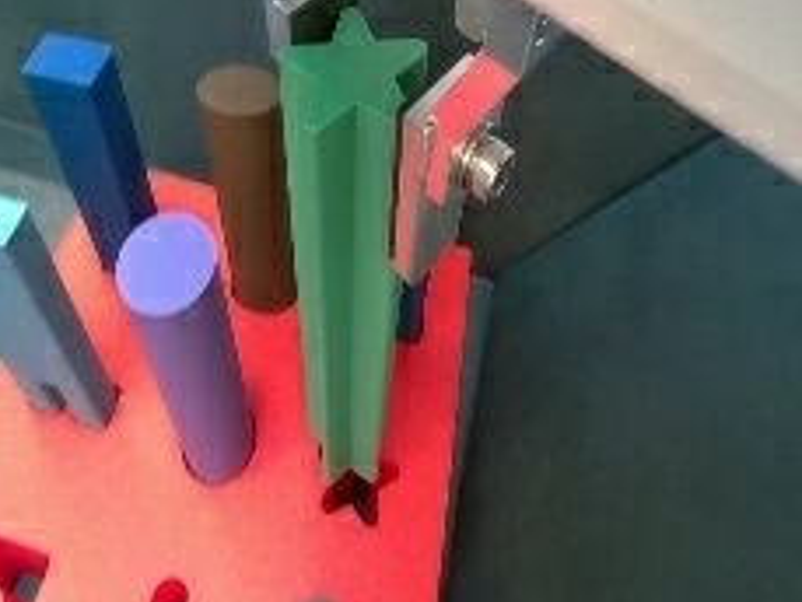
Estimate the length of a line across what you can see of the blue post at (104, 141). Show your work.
Physical span ≈ 3.4 cm
Edges: (61, 159), (136, 129)
Apparent span = √((136 - 61)² + (159 - 129)²) = 81 px
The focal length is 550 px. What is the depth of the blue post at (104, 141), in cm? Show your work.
Distance = focal length · physical span / apparent span = 550 · 3.4 / 81 = 23.1 cm
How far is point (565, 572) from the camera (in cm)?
22.5
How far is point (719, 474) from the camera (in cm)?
19.9
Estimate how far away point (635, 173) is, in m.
0.300
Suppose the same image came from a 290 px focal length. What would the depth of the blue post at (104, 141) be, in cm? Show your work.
Distance = focal length · physical span / apparent span = 290 · 3.4 / 81 = 12.2 cm
